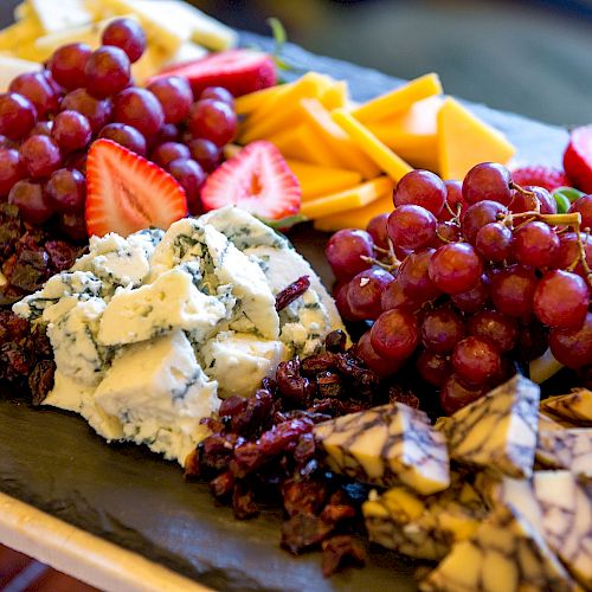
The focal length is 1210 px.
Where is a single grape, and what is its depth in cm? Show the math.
Position in the image: (561, 300)
Edges: (553, 270), (568, 327)
Span in pixels = √((568 − 553)² + (327 − 270)²) = 59 px
Actual span ≈ 1.7 cm
Distance from the camera = focal length × actual span ÷ span in pixels = 1210 × 1.7 ÷ 59 = 34.9 cm
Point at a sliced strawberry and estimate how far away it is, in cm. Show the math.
Position in the image: (227, 71)
Edges: (153, 78), (275, 70)
Span in pixels = √((275 − 153)² + (78 − 70)²) = 122 px
Actual span ≈ 5.6 cm
Distance from the camera = focal length × actual span ÷ span in pixels = 1210 × 5.6 ÷ 122 = 55.5 cm
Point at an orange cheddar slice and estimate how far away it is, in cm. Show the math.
Position in the image: (398, 98)
Edges: (355, 117), (439, 81)
Span in pixels = √((439 − 355)² + (117 − 81)²) = 91 px
Actual span ≈ 3.9 cm
Distance from the camera = focal length × actual span ÷ span in pixels = 1210 × 3.9 ÷ 91 = 51.9 cm
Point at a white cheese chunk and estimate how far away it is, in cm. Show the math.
Position in the image: (160, 394)
Edges: (133, 345), (190, 451)
Span in pixels = √((190 − 133)² + (451 − 345)²) = 120 px
Actual span ≈ 3.7 cm
Distance from the camera = focal length × actual span ÷ span in pixels = 1210 × 3.7 ÷ 120 = 37.3 cm
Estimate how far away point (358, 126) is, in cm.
50.5
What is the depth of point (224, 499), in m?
0.363
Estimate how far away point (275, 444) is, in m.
0.357
